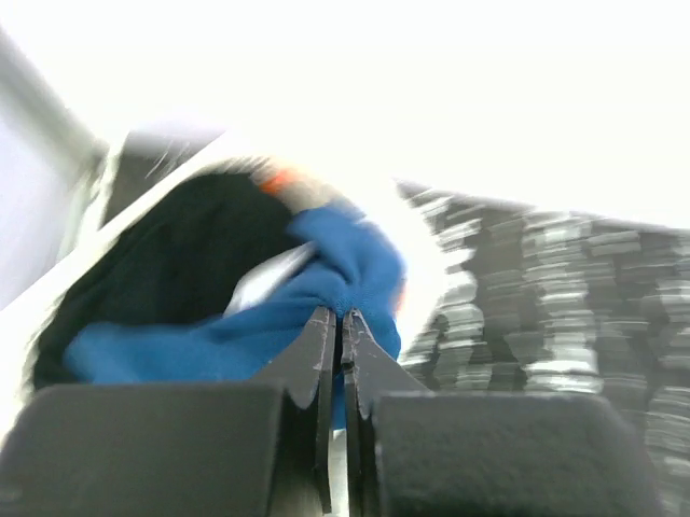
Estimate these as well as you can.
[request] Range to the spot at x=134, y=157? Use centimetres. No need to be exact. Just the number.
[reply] 43
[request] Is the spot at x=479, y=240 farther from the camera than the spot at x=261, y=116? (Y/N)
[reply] Y
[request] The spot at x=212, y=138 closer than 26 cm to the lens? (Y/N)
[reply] N
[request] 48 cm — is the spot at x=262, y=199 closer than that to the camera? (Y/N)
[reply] Y
